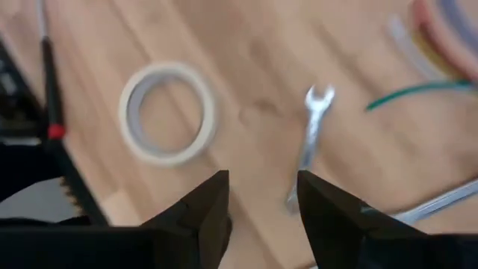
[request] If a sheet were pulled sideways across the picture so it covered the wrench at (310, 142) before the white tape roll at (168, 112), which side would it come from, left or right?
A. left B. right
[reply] B. right
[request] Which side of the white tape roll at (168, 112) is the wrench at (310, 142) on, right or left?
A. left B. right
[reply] B. right
